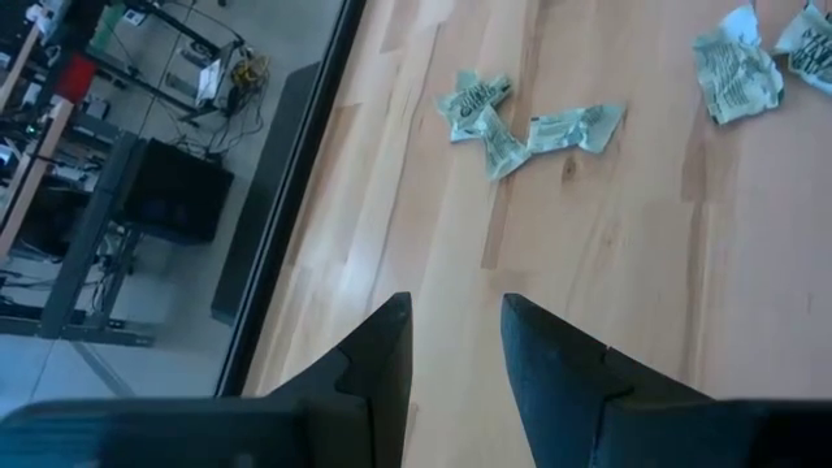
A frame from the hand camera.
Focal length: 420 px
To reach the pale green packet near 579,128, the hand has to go right.
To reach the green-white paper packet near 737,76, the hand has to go right.
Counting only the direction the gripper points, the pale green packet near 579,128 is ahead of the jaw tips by 6.3 in.
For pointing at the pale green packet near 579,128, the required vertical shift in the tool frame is up.
